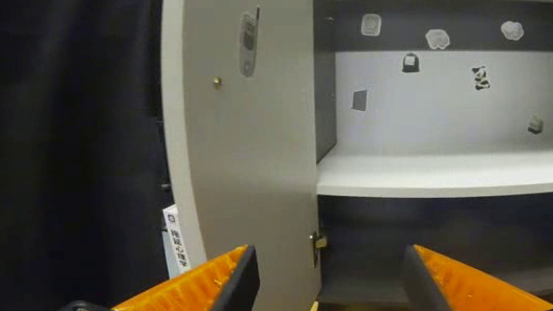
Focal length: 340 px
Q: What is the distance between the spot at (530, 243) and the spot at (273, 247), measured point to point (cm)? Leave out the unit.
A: 50.1
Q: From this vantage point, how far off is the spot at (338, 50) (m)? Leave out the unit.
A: 0.621
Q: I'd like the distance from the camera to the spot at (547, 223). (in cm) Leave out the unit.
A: 51.1
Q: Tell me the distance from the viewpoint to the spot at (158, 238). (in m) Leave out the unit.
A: 0.843
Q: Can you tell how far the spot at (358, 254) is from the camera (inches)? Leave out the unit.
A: 22.0
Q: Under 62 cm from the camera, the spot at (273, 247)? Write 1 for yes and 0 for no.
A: 1
